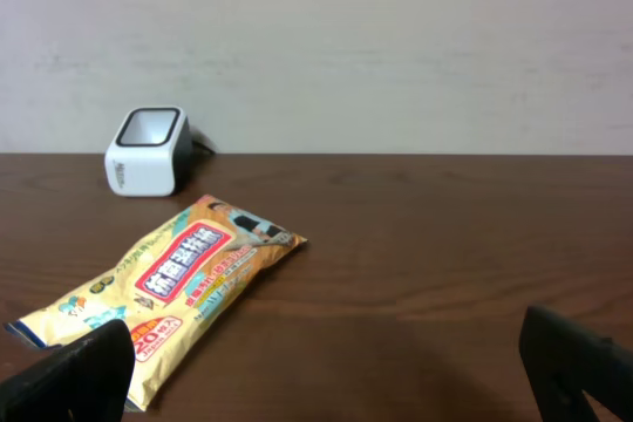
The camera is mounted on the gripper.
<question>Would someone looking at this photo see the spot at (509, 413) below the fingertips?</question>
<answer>Yes.</answer>
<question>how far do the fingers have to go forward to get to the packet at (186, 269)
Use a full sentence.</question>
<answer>In the gripper's forward direction, the gap from the tips to the packet at (186, 269) measures 189 mm.</answer>
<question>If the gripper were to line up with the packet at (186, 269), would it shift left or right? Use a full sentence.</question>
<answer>In the photo, the packet at (186, 269) is found to the left of the gripper.</answer>
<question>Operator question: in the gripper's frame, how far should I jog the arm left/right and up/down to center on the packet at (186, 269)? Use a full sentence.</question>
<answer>The alignment correction needed for the packet at (186, 269) in the tool frame is 108 mm left and 102 mm down.</answer>
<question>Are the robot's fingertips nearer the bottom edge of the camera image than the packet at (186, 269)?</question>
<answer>Yes.</answer>
